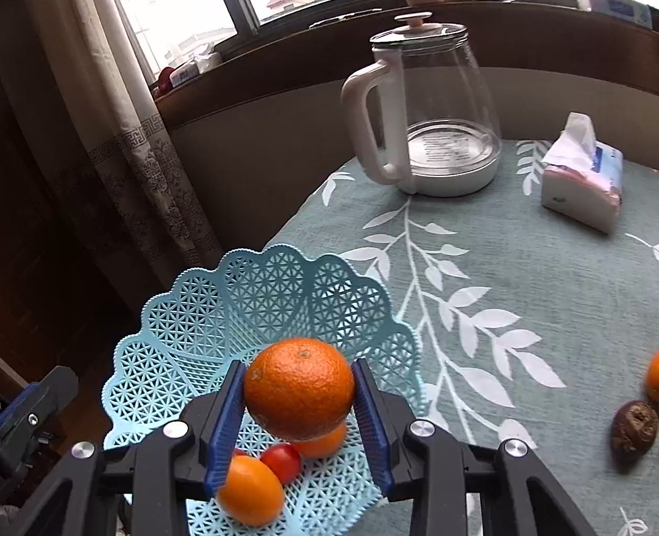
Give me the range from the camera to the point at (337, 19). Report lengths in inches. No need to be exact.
Estimated at 19 in.
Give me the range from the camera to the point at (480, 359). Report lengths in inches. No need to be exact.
Estimated at 8 in.
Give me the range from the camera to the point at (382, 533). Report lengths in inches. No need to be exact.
Estimated at 5 in.
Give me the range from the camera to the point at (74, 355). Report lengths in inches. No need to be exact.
Estimated at 50 in.
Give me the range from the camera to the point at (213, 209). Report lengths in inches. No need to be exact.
Estimated at 39 in.
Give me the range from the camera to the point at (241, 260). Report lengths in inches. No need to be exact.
Estimated at 10 in.
